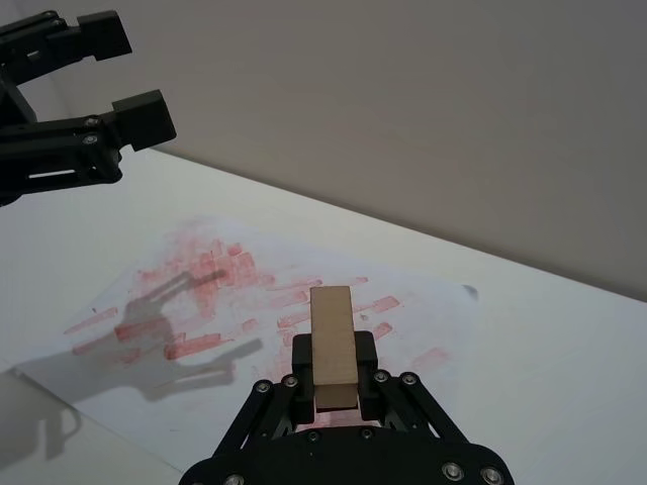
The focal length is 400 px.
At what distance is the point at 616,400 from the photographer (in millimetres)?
237

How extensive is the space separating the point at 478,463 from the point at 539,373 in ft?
0.602

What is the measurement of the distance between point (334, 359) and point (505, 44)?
219mm

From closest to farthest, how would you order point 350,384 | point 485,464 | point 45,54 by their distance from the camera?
point 485,464 → point 350,384 → point 45,54

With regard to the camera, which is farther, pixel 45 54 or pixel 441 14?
pixel 441 14

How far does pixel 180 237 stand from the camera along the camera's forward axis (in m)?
0.377

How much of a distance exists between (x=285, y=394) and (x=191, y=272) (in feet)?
0.744

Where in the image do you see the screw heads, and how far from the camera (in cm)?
(408,380), 14.8 cm

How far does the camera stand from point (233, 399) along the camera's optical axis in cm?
26.0

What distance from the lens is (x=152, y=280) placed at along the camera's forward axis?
342mm

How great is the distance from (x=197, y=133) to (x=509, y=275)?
36.5 centimetres

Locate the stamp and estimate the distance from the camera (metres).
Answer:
[331,321], 0.168 metres

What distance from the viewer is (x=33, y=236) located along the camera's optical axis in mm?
399

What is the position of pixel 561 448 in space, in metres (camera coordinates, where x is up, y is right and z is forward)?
(-0.116, 0.135, 0.223)

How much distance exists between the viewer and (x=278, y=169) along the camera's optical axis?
42.9cm

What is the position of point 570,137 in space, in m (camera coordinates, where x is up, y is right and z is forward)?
(0.068, 0.161, 0.256)

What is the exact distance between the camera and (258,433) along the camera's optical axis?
4.94 inches

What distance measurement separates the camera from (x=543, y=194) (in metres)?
0.289

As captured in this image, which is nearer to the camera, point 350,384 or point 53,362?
point 350,384
